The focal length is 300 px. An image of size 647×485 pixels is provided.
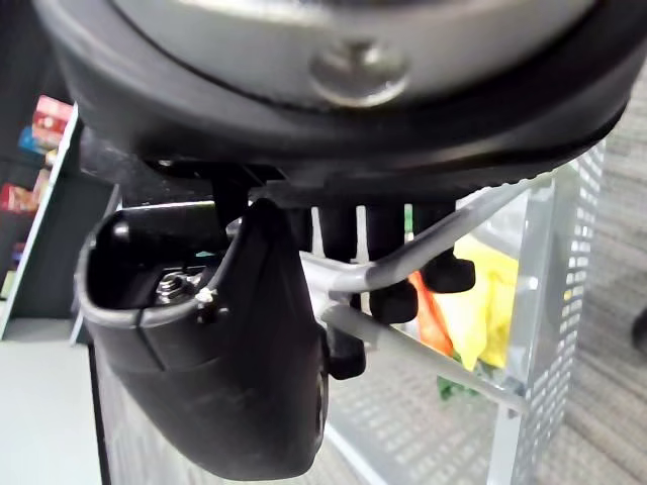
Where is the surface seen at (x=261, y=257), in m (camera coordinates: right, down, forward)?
(-0.014, 0.002, 0.062)

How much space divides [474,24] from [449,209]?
8.2 centimetres

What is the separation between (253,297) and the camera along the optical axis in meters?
0.058

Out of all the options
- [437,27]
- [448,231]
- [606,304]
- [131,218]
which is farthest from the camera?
[606,304]

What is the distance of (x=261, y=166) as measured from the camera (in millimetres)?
61

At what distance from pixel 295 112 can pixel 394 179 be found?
0.083 feet

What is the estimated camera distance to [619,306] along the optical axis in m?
0.451

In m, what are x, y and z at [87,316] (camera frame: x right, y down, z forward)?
(-0.039, 0.011, 0.049)

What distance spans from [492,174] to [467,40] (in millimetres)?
31

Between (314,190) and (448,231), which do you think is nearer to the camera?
(314,190)

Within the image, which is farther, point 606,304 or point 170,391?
point 606,304

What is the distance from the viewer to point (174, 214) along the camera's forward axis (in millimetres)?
61

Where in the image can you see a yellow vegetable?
(481, 294)

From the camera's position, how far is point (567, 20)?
0.042 meters

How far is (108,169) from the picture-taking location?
60mm

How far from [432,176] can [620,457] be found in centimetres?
62.7

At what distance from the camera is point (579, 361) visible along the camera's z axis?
0.473 meters

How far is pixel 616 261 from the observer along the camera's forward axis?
1.499 feet
